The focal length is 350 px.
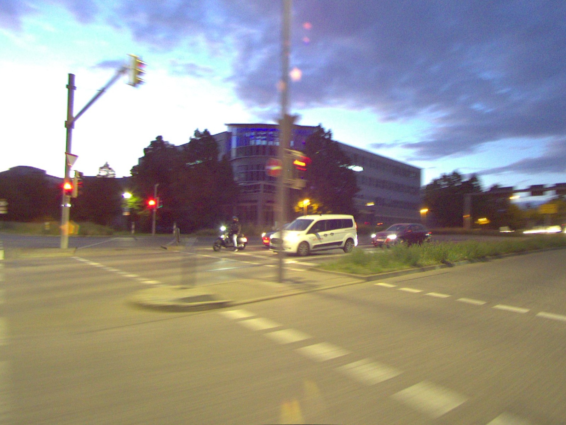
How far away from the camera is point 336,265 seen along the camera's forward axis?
33.5 ft

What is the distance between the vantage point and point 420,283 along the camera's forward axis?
340 inches

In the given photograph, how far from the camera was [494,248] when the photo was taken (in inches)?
591

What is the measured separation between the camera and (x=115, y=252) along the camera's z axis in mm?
16181

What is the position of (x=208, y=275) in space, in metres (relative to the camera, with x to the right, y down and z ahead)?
(-2.04, 1.67, 9.80)

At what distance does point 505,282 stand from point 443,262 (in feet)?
10.2

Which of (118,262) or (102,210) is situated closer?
(118,262)

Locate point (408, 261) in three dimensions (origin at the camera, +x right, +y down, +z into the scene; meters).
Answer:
(4.02, 1.51, 10.93)

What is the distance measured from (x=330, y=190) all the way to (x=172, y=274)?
101 ft

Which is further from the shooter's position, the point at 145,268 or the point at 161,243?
the point at 161,243

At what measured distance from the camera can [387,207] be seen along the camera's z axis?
63.1 m

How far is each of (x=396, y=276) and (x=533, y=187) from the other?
5340 cm

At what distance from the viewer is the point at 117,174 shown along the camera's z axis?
5807cm

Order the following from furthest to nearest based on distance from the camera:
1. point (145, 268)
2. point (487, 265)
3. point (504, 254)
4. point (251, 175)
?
point (251, 175)
point (504, 254)
point (487, 265)
point (145, 268)

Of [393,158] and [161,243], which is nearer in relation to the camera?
[161,243]

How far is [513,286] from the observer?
27.0 feet

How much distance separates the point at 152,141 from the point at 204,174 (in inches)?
332

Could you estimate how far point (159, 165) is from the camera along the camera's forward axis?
43017 millimetres

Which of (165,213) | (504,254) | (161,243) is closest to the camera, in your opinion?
(504,254)

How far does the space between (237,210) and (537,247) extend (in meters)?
34.1

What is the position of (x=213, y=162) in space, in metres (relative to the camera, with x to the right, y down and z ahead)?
(-8.29, -5.75, 42.48)

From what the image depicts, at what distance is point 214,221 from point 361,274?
116ft

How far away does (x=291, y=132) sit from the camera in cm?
855
